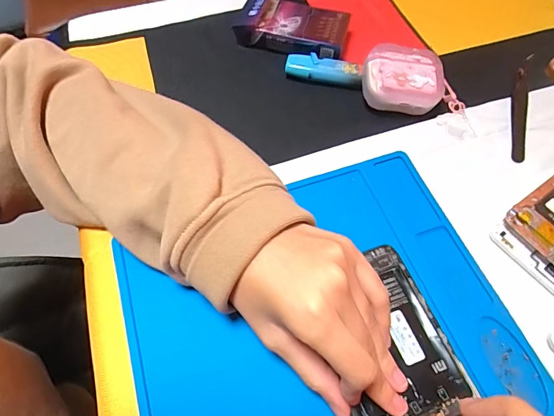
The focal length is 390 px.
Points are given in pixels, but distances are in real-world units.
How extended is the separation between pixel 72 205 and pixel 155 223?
0.079 m

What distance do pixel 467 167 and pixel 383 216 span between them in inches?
3.29

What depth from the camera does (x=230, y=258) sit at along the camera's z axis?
203 mm

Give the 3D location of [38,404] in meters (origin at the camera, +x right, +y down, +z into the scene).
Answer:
(-0.178, 0.146, 0.288)

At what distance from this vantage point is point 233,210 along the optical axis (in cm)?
21.7

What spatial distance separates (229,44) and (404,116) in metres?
0.179

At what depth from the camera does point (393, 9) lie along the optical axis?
41.9 cm

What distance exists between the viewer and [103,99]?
259 mm

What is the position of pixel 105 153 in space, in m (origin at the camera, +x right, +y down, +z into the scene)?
(-0.107, -0.034, 0.240)

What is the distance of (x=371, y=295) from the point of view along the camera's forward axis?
214 mm

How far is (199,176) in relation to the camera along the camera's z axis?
8.53 inches

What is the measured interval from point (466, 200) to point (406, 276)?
0.083m

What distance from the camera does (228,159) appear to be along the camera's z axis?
0.788ft

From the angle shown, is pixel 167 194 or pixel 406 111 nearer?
pixel 167 194

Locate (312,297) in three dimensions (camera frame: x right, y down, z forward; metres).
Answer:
(0.016, 0.041, 0.178)

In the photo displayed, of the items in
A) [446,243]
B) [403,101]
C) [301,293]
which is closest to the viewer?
[301,293]

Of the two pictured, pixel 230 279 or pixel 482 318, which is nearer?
pixel 230 279

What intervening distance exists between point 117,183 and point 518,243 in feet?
0.881

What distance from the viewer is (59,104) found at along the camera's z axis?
0.262 metres

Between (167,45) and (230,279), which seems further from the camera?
(167,45)

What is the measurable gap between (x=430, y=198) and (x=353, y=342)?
150 millimetres

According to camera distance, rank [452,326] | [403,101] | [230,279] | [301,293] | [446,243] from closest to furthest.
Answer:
[301,293], [230,279], [452,326], [446,243], [403,101]

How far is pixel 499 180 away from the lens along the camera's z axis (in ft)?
0.973
